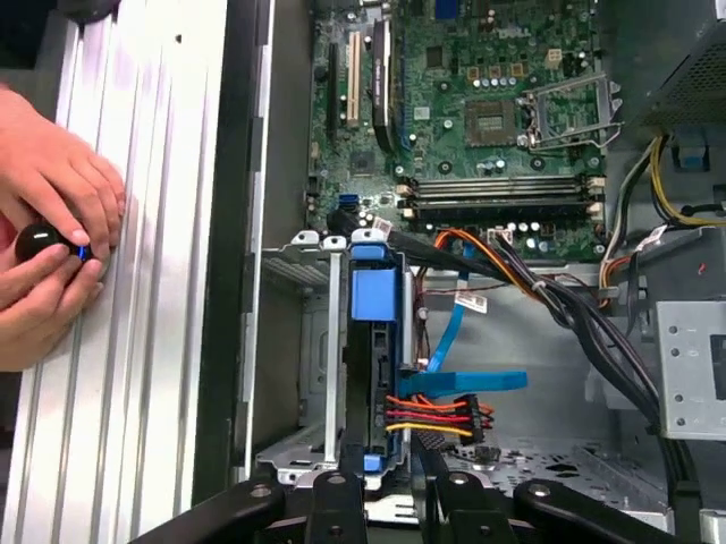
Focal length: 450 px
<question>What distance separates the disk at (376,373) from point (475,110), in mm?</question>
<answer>266 mm</answer>
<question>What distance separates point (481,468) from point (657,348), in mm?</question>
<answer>148 mm</answer>
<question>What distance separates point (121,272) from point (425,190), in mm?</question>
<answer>309 mm</answer>
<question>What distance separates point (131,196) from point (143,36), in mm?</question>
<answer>185 mm</answer>
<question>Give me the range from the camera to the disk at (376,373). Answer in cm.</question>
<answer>23.4 cm</answer>
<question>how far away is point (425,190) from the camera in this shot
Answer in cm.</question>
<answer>37.9 cm</answer>
